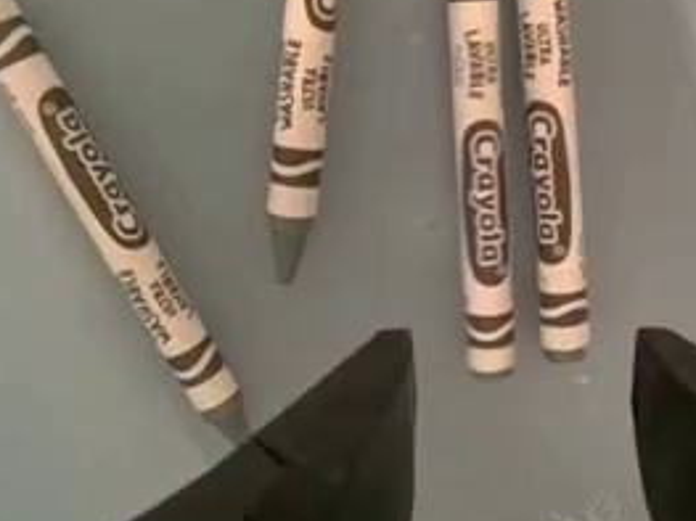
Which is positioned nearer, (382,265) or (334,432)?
(334,432)

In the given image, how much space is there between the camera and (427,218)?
156mm

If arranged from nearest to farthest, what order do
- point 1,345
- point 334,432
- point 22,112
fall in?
point 334,432 < point 22,112 < point 1,345

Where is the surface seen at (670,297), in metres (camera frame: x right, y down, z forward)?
(0.063, 0.007, 0.161)

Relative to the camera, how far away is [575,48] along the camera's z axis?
0.147 meters

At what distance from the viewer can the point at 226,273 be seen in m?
0.159

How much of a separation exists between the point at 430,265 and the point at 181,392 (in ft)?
0.172

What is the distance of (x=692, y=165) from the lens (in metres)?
0.153

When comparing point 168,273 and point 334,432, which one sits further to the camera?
point 168,273

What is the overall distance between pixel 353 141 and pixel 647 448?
7.5 centimetres

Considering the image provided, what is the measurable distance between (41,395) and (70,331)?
0.014 metres

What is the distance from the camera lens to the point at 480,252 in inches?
5.90

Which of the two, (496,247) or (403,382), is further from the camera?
(496,247)

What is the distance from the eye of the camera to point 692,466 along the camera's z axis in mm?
88

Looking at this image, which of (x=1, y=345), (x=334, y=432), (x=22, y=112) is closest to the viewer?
(x=334, y=432)

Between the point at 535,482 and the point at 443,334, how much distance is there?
3.8 cm

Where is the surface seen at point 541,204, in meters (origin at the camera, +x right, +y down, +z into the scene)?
(0.034, -0.010, 0.147)

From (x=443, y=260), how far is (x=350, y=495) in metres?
0.095

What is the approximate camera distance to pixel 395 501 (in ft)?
0.282

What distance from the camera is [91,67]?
0.485ft

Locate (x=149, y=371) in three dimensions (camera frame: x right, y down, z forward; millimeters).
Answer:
(-36, 20, 166)

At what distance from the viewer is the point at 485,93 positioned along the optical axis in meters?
0.142
